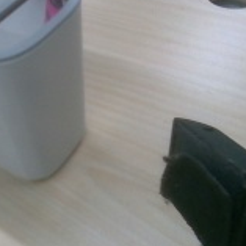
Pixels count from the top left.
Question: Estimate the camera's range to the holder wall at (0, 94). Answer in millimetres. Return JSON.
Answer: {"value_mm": 161}

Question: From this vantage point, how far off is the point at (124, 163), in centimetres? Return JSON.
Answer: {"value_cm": 24.7}

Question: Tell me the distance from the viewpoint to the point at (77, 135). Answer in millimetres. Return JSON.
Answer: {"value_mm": 244}

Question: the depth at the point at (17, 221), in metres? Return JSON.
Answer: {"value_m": 0.214}

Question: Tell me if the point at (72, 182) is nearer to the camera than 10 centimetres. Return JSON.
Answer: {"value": false}

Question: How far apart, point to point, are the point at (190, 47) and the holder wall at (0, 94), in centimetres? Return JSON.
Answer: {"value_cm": 21.7}

